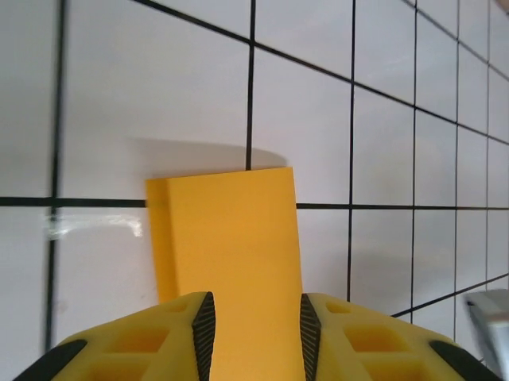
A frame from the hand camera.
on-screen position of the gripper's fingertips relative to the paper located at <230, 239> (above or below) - Below.
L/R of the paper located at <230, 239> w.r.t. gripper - Left.
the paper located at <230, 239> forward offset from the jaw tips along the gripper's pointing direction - 3 in.
